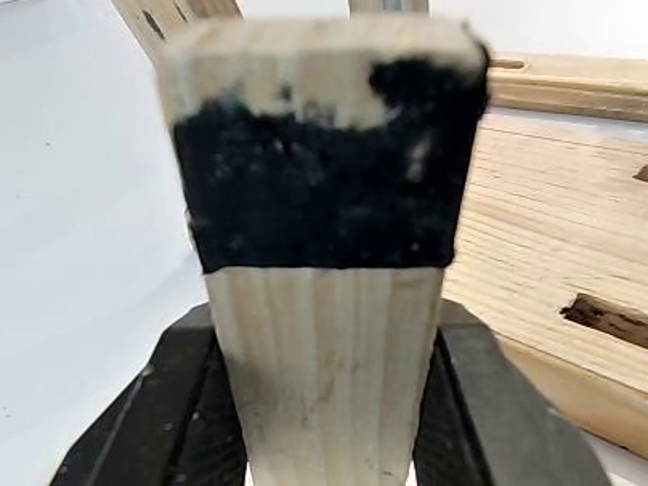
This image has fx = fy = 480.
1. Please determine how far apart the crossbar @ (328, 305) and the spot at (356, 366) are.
11 millimeters.
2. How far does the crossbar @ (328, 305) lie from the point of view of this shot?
61 millimeters.
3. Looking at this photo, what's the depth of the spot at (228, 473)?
70 millimeters.
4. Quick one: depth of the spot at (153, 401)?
61 millimeters.
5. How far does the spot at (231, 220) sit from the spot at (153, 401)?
26 millimeters.
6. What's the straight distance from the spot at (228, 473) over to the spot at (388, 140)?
53 millimeters.
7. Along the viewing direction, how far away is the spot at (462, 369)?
65 millimeters.
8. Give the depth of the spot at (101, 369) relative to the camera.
192 millimeters.
